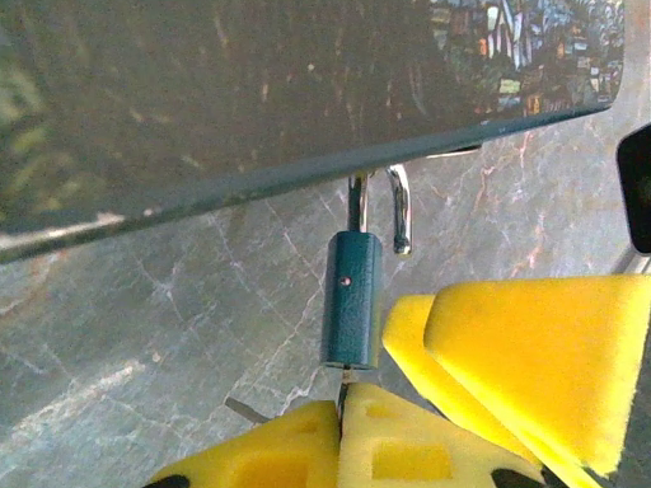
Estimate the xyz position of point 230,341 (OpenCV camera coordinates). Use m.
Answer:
(-0.026, 0.027, 0.139)

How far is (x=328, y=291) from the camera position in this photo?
92 millimetres

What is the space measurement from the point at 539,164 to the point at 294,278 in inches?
7.93

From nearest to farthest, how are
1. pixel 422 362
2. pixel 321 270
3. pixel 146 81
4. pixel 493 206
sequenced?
pixel 146 81 < pixel 422 362 < pixel 321 270 < pixel 493 206

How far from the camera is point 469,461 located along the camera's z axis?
6.6cm

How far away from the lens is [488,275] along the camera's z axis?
252 millimetres

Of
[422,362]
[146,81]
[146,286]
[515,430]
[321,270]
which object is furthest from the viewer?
[321,270]

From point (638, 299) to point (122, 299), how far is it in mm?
104

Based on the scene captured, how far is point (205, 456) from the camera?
0.071 meters

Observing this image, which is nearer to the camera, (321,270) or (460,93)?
(460,93)

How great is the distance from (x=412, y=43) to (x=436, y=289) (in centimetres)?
16.3

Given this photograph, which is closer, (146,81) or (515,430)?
(146,81)

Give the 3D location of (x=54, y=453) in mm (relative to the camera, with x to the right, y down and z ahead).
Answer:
(-57, 44, 107)

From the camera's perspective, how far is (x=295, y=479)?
7.4cm

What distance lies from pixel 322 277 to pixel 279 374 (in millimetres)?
33

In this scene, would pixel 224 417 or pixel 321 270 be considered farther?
pixel 321 270

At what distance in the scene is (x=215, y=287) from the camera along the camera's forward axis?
133 millimetres

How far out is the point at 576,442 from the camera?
0.079 metres

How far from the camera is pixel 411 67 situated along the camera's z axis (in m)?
0.064

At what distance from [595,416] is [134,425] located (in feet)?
0.324

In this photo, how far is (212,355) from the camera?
13.5 centimetres

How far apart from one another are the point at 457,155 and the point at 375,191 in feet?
0.199

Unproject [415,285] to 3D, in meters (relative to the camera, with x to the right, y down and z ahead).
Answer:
(0.037, 0.017, 0.204)
